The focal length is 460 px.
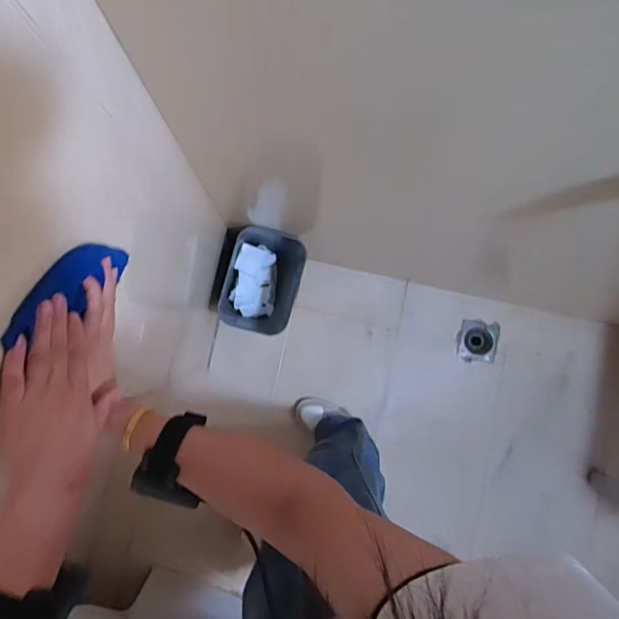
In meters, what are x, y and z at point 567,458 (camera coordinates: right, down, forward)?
(0.677, 0.390, 1.346)

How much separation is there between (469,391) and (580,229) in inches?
20.03

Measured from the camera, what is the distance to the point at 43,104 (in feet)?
1.02

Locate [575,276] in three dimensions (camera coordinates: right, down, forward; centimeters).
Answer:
(70.3, -9.4, 132.4)

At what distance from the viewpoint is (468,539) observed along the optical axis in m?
1.35

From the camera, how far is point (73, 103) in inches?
13.65

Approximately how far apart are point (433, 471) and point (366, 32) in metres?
1.13

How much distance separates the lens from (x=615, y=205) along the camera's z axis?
1.11 m

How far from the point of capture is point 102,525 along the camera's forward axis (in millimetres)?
1237

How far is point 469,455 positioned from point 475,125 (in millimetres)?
919

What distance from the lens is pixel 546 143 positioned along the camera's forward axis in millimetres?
703

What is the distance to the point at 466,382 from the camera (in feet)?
4.47

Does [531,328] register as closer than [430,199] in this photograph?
No

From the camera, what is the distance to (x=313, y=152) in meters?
1.13

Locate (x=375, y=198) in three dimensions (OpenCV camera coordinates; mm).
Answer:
(141, -251, 1047)

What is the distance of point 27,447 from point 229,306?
0.94 meters

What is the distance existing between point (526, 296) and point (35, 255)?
1.48 m

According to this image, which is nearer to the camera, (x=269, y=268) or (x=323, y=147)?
(x=323, y=147)

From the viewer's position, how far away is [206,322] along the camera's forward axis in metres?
1.13

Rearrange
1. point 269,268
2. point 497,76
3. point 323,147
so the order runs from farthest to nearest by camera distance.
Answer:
point 269,268 > point 323,147 > point 497,76

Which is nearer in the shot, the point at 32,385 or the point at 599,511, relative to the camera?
the point at 32,385

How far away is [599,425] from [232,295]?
1.12m

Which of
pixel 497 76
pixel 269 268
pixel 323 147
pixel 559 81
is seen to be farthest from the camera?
pixel 269 268
